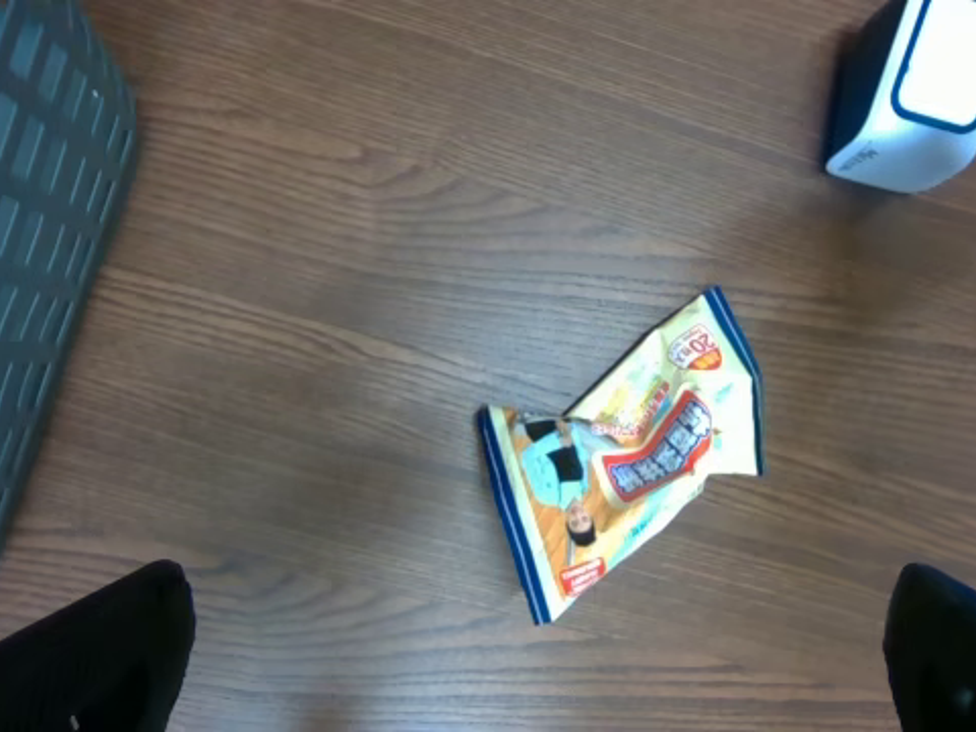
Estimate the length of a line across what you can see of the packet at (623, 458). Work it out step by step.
Actual size ≈ 19.7 cm
Endpoints: (503, 523), (761, 385)
Apparent size = sqrt((761 - 503)^2 + (523 - 385)^2) = 293 px
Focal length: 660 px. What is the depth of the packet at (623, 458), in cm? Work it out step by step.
Distance from the camera = focal length * actual size / apparent size = 660 * 19.7 / 293 = 44.4 cm
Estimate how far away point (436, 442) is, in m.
0.447
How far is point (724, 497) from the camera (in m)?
0.481
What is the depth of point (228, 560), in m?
0.422
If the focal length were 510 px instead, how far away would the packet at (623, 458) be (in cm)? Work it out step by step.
Distance from the camera = focal length * actual size / apparent size = 510 * 19.7 / 293 = 34.3 cm
